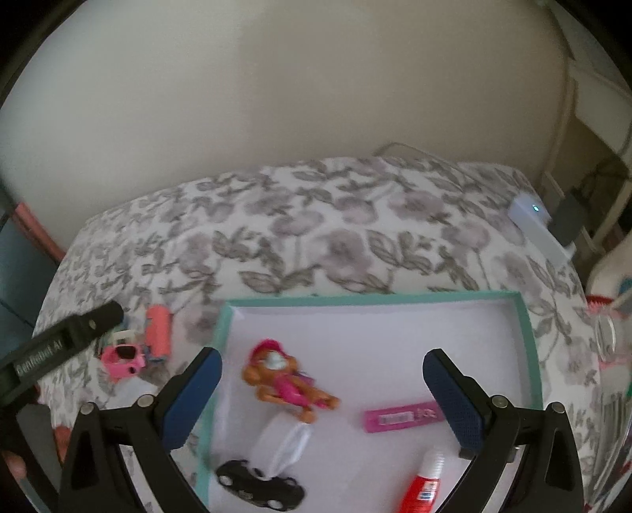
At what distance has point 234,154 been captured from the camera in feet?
1.357

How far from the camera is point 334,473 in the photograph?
0.150 meters

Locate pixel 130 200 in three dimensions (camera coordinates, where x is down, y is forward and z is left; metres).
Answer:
(-0.222, 0.512, 0.542)

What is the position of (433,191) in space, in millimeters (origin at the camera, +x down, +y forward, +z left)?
(-123, 301, -160)

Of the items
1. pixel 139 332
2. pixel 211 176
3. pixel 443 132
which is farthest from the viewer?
pixel 211 176

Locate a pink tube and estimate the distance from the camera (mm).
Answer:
(401, 418), 159 mm

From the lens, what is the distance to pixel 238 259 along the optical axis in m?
0.290

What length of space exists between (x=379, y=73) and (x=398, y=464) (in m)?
0.487

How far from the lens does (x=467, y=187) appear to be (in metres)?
0.298

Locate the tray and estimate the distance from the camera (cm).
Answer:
(371, 299), 20.5 cm

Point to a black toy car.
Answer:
[260,487]

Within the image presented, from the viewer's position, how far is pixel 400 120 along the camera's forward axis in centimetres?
33.1

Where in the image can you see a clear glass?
(608, 335)

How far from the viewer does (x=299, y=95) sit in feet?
1.042

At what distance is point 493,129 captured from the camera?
0.294m

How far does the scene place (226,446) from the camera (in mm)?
172

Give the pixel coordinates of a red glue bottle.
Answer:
[424,483]

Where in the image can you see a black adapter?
(568, 221)

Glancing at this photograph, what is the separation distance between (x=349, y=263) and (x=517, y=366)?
209 mm

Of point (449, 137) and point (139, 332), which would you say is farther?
point (449, 137)

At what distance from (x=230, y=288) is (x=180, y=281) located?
8.8cm

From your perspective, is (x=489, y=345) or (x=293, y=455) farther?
(x=489, y=345)

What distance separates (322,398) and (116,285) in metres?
0.402
